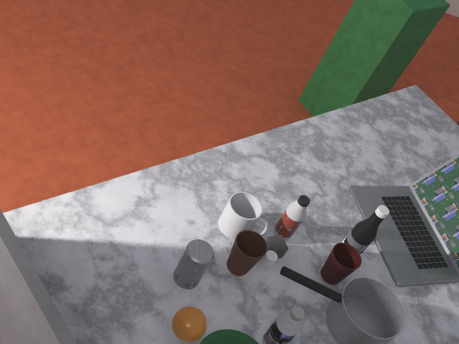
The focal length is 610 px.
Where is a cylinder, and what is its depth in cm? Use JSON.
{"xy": [268, 260], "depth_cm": 153.9}
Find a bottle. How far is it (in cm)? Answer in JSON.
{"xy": [284, 327], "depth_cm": 134.8}
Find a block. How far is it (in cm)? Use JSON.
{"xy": [277, 245], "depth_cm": 158.0}
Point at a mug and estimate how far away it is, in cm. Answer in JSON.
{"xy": [244, 208], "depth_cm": 164.0}
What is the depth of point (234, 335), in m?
1.397
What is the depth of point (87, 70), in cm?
294.5
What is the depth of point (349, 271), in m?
1.553
